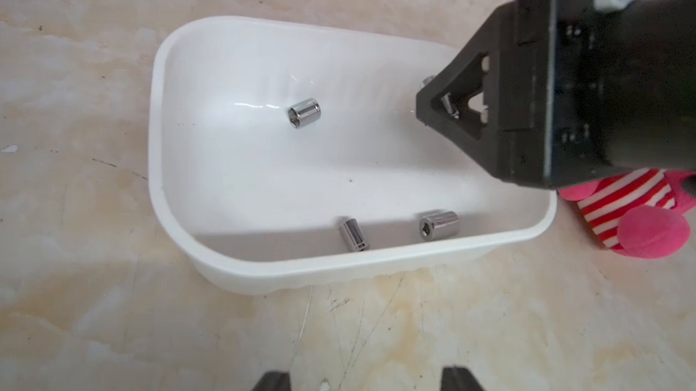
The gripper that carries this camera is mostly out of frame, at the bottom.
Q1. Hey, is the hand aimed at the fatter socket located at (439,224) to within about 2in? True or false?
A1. false

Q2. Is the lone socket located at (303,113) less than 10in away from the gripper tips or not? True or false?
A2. true

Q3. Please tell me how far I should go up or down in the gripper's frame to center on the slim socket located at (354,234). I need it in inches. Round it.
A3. down: 2in

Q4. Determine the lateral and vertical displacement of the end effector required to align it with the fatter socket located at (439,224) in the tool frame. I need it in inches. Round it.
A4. right: 2in / down: 2in

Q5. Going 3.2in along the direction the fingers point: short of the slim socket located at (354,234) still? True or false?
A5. true

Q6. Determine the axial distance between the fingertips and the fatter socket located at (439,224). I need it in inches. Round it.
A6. 6in

